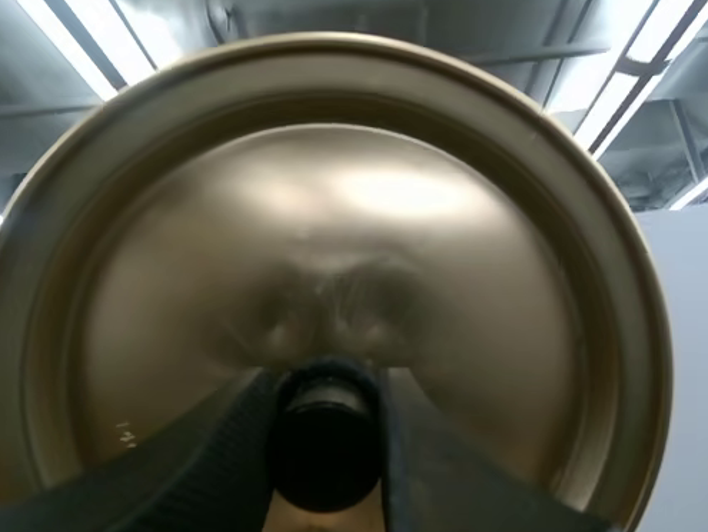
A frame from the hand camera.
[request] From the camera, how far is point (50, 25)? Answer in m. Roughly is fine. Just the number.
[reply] 1.7
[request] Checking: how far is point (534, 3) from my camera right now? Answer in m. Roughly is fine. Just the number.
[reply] 2.2
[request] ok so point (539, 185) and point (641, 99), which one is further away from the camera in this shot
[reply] point (641, 99)
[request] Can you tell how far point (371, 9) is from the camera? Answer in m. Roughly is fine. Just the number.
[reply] 2.2
